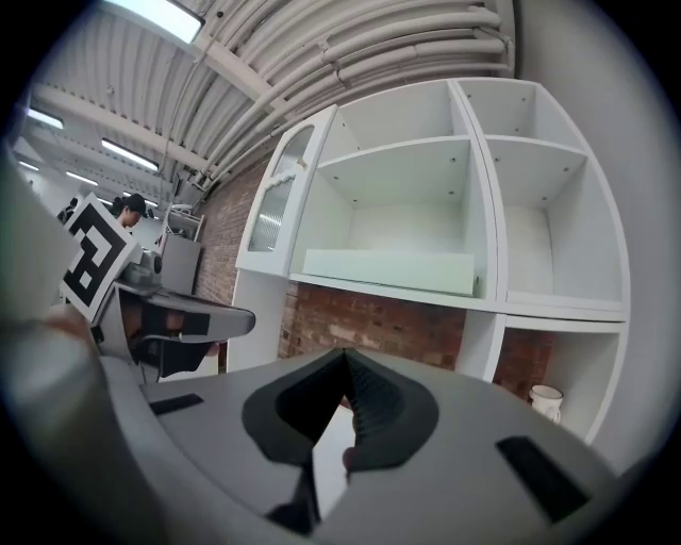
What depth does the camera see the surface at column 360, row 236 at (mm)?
580
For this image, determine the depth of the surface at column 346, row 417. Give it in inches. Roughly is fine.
18
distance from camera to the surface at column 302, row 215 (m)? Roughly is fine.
0.39
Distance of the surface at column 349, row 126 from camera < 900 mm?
yes
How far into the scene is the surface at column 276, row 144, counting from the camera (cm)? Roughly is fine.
137
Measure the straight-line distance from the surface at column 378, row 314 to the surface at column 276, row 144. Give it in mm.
1900
